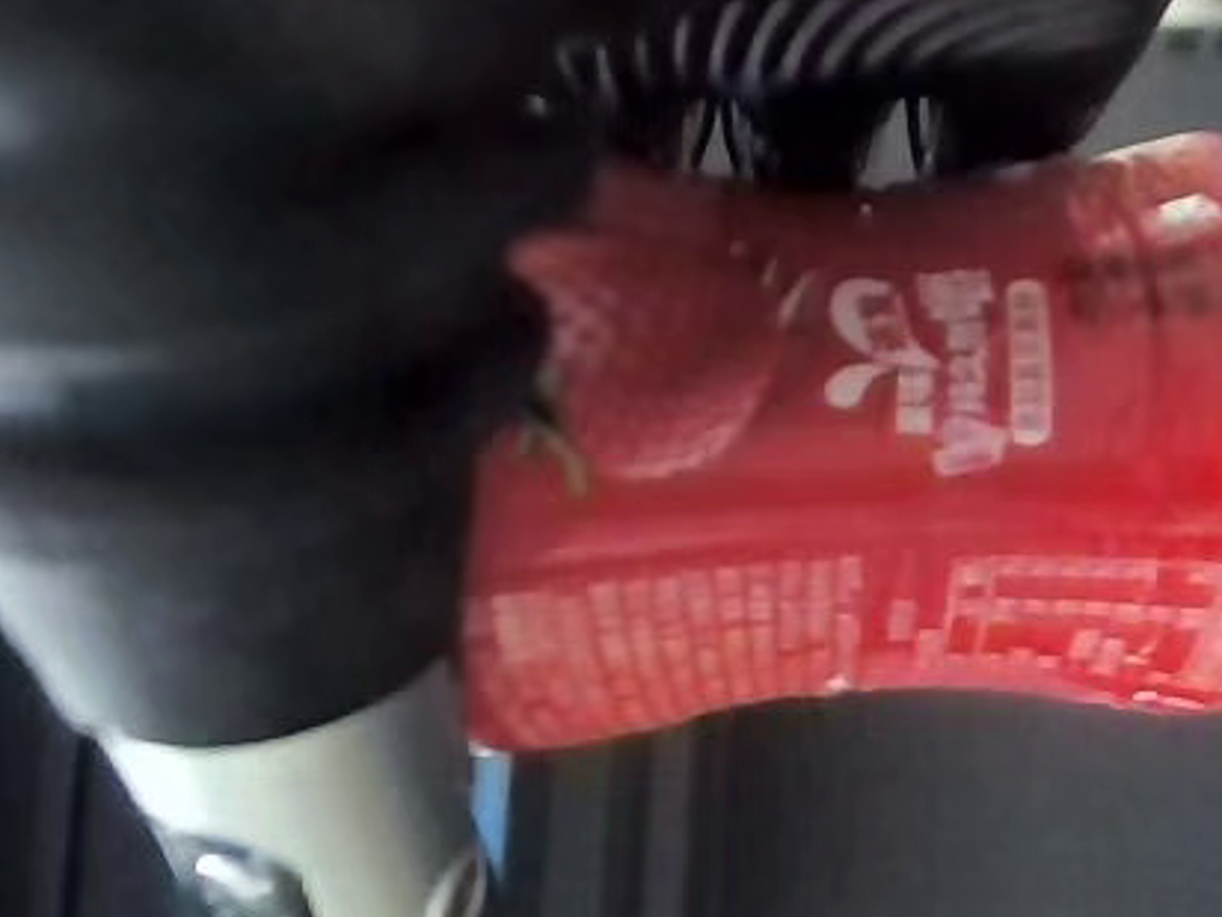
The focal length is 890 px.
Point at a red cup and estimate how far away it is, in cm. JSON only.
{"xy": [1033, 428], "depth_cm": 7.8}
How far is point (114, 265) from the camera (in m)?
0.043
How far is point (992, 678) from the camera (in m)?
0.096
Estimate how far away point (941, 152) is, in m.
0.095
